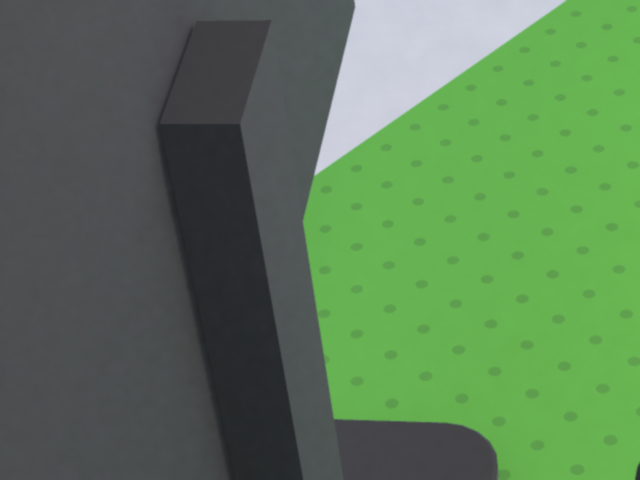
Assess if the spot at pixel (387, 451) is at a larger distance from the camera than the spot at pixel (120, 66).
yep
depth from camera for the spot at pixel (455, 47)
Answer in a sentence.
The z-distance from the camera to the spot at pixel (455, 47) is 261.1 cm.
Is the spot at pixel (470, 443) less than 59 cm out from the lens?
nope
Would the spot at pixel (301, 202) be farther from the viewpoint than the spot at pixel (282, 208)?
yep
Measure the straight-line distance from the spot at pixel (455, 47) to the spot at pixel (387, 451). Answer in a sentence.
The estimated distance from the spot at pixel (387, 451) to the spot at pixel (455, 47) is 184.9 cm.
